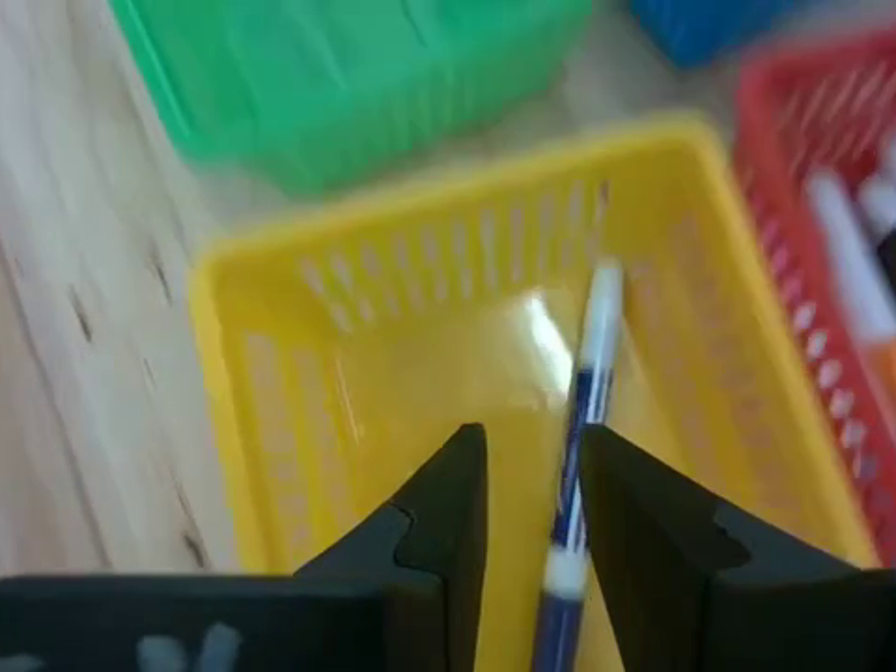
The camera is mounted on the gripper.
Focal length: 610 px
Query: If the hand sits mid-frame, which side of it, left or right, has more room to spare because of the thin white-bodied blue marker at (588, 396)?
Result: left
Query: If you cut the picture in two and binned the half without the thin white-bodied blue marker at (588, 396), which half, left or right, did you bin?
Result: left
